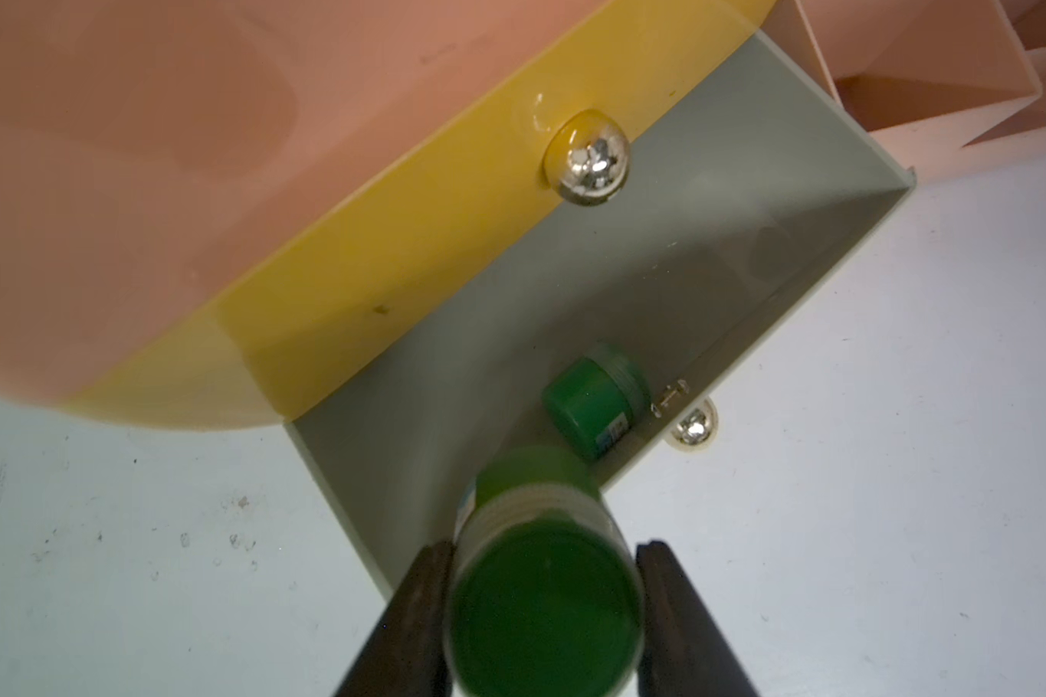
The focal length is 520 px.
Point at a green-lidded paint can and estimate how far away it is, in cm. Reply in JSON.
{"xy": [542, 646], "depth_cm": 7.5}
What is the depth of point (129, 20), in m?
0.049
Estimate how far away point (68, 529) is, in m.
0.230
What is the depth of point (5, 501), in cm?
23.2
